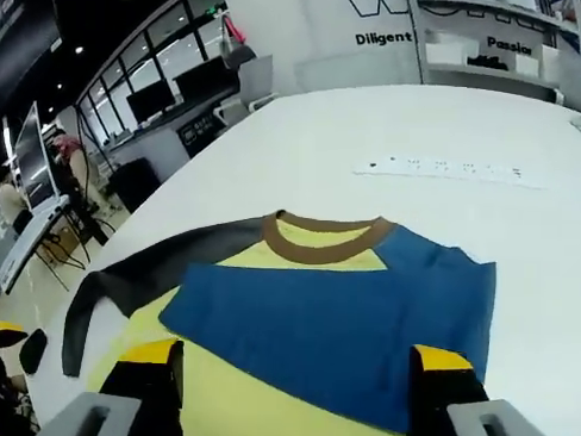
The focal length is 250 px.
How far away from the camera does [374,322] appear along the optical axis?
0.171 m

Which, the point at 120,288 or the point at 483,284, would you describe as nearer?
the point at 483,284

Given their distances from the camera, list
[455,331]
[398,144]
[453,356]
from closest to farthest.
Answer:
[453,356] → [455,331] → [398,144]

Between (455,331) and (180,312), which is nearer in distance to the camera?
(455,331)

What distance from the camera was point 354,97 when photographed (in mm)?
702

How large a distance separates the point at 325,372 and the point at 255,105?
6.018 ft

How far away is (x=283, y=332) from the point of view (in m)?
0.185

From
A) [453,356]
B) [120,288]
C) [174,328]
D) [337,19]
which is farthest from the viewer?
[337,19]

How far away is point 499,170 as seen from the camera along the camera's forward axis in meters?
0.265

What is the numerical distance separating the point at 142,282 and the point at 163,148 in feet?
6.660

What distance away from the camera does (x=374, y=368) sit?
0.143 m

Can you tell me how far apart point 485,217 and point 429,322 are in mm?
150

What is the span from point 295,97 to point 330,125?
45.9 cm

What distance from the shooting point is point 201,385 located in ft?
0.537

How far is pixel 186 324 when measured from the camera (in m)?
0.213

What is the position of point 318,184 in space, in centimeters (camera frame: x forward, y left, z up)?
(35.2, -3.9, 4.8)

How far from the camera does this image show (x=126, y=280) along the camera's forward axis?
28.2 cm

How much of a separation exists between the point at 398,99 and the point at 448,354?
0.681 meters

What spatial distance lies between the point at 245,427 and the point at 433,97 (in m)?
0.787

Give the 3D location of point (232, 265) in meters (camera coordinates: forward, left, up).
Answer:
(0.266, 0.063, -0.051)

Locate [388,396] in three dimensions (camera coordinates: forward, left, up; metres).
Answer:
(0.124, -0.064, -0.115)

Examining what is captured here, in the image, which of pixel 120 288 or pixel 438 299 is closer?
pixel 438 299

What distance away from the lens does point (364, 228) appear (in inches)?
9.85
